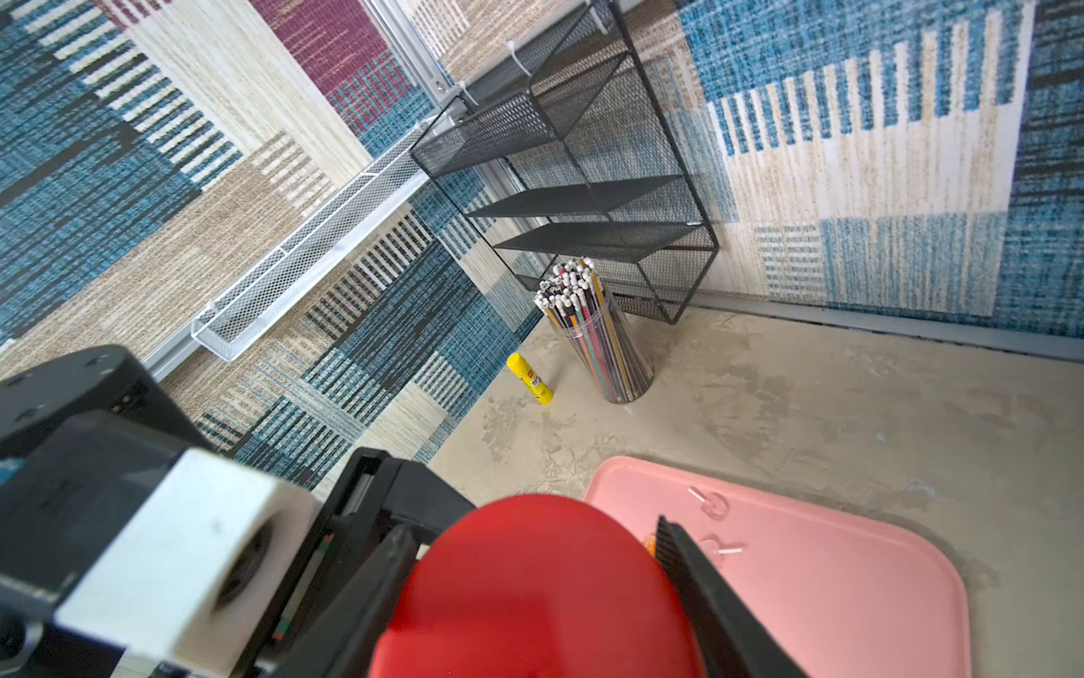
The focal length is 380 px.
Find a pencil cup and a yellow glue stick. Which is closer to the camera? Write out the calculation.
Pencil cup: pixel (600, 337), depth ≈ 46.7 cm
Yellow glue stick: pixel (517, 363), depth ≈ 57.6 cm
Depths: 46.7 < 57.6
Closer: pencil cup
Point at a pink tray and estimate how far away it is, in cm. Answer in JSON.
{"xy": [848, 587], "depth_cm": 29.2}
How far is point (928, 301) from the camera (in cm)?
39.3
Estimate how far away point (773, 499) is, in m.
0.355
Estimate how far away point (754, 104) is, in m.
0.370
